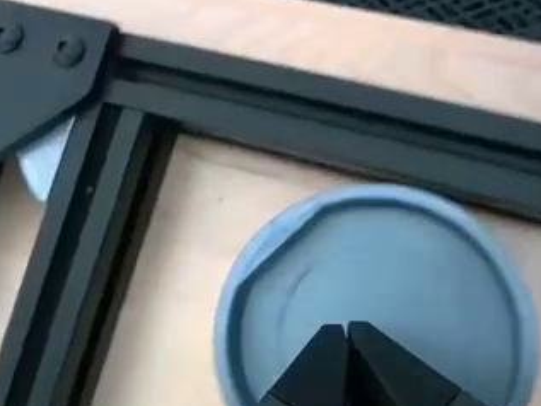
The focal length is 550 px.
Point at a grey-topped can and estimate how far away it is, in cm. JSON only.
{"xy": [376, 304], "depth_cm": 11.5}
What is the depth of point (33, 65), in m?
0.147
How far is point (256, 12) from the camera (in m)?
0.156
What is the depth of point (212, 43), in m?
0.158
